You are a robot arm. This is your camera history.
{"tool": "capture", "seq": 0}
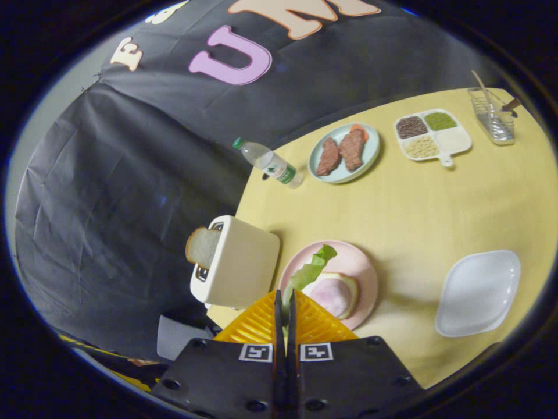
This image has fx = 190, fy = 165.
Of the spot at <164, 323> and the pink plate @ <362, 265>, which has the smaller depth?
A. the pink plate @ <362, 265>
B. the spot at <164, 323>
A
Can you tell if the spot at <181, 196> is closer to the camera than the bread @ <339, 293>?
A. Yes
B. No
B
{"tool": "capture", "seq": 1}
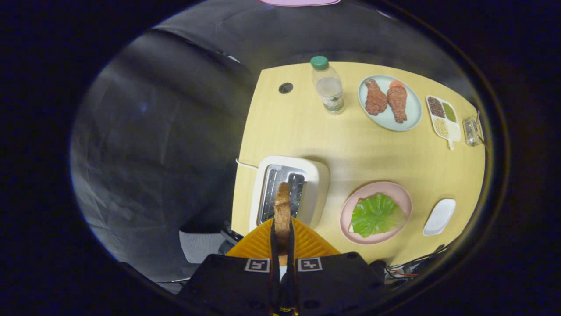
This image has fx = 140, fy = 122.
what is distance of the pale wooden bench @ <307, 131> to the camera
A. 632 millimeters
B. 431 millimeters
B
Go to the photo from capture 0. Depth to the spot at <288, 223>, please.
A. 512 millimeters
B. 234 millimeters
A
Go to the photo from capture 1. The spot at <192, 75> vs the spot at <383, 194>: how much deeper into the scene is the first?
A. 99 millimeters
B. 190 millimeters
A
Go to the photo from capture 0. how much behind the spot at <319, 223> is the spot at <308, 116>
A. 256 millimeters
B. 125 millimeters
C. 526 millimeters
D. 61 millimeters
A
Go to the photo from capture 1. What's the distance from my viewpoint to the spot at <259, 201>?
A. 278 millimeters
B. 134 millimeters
A
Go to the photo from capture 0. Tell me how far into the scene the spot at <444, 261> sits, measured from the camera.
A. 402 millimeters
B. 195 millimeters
B
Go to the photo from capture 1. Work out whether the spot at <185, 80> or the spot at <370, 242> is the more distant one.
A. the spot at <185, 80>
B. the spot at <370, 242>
A
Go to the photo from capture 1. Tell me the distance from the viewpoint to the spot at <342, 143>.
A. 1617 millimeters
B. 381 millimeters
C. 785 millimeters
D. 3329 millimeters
B
